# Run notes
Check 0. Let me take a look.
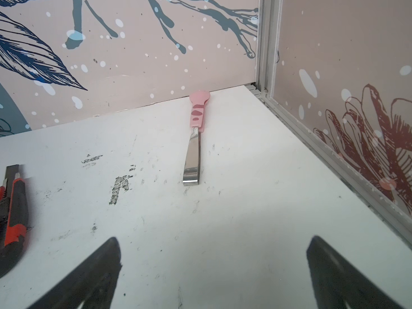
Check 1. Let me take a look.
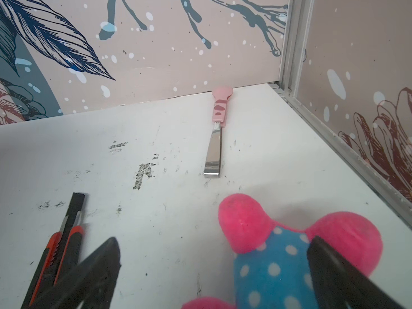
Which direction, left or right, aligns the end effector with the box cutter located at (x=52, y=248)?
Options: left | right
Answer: left
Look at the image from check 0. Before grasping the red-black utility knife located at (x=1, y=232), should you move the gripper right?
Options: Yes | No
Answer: No
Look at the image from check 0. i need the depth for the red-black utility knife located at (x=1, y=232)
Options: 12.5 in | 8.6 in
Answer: 8.6 in
